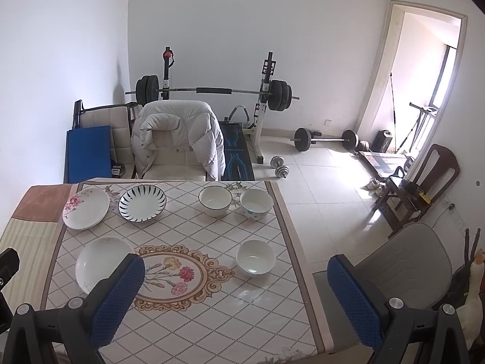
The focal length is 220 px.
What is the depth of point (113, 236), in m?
0.647
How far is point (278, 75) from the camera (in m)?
2.210
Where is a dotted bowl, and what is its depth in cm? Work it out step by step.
Position in the image: (256, 204)
Edges: (243, 191), (266, 214)
Apparent size = √((266 - 243)² + (214 - 191)²) = 33 px
Physical size ≈ 11.6 cm
Distance = focal length × physical size / apparent size = 220 × 11.6 / 33 = 77.3 cm
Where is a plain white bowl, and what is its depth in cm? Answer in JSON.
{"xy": [255, 257], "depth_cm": 65.4}
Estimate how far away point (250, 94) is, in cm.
226.7
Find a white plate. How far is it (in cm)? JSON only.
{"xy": [104, 264], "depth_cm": 55.1}
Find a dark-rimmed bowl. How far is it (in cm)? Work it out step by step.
Position in the image: (215, 201)
Edges: (202, 206), (231, 194)
Apparent size = √((231 - 202)² + (206 - 194)²) = 31 px
Physical size ≈ 11.3 cm
Distance = focal length × physical size / apparent size = 220 × 11.3 / 31 = 80.2 cm
